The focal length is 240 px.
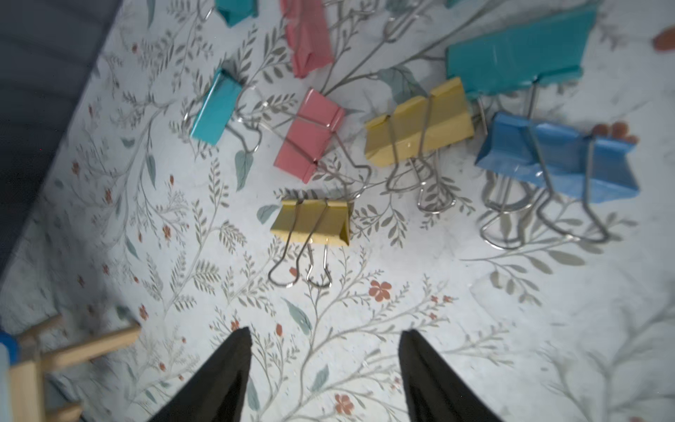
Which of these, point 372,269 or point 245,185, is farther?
point 245,185

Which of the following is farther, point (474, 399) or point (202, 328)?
point (202, 328)

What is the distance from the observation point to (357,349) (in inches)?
6.48

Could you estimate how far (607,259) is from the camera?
0.353ft

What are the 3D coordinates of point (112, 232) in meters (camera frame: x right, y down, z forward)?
(-0.255, 0.029, 0.281)

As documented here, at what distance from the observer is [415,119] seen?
0.387 feet

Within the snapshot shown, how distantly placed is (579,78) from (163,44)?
11.51 inches

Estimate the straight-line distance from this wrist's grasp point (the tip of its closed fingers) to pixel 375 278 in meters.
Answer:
0.07

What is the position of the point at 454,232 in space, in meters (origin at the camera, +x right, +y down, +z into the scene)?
(0.071, 0.014, 0.132)

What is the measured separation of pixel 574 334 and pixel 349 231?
0.12 meters

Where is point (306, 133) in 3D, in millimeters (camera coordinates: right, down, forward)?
(-13, -43, 149)

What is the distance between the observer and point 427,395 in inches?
2.86

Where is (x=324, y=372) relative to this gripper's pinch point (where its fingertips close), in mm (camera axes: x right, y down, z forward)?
(-3, 65, 83)

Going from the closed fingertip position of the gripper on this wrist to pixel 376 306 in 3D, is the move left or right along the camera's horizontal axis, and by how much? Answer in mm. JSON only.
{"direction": "right", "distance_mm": 32}

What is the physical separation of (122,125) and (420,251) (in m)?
0.31

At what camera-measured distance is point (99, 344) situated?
250 mm

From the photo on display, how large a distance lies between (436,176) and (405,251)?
45mm

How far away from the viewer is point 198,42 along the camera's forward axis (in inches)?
7.69

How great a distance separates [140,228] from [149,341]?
124 millimetres

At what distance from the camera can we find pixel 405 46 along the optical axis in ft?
0.43

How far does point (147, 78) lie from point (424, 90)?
0.821ft

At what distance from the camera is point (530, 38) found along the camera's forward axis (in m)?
0.10

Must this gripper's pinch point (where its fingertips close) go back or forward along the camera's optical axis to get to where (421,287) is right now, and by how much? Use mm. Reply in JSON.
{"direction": "forward", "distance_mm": 47}

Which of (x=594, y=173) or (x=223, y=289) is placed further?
(x=223, y=289)

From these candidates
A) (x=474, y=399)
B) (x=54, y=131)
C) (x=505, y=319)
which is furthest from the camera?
(x=54, y=131)

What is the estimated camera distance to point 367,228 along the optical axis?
152 millimetres

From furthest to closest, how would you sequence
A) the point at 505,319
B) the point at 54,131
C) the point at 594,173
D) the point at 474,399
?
the point at 54,131 → the point at 505,319 → the point at 594,173 → the point at 474,399
